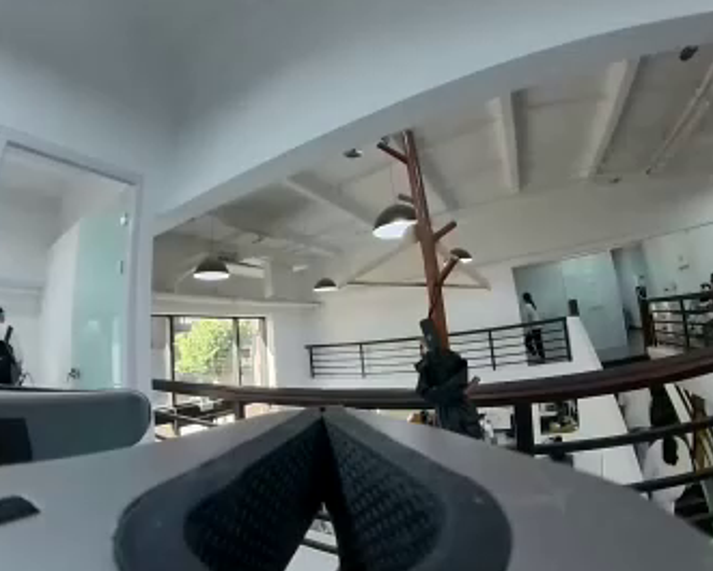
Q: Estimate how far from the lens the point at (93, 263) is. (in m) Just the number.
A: 2.089
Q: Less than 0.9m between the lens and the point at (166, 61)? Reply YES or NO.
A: NO
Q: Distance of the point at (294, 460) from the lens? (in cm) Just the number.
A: 9.1
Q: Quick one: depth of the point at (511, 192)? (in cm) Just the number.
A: 576.4
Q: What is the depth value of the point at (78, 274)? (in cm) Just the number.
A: 219.9
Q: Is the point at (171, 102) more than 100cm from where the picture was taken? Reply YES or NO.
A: YES
